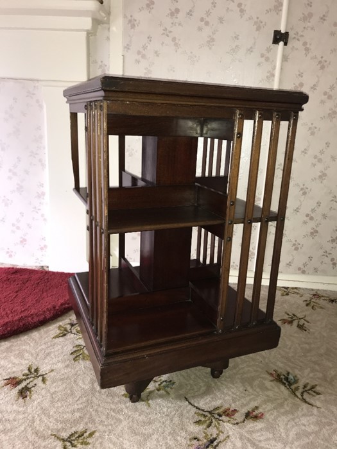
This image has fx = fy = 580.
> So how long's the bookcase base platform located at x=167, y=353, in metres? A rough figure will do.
0.5 meters
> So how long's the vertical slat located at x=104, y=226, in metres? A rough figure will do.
0.6 meters
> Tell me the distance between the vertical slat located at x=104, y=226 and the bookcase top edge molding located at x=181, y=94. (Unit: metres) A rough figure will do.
0.3 meters
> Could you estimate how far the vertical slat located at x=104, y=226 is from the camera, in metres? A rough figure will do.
1.3 meters
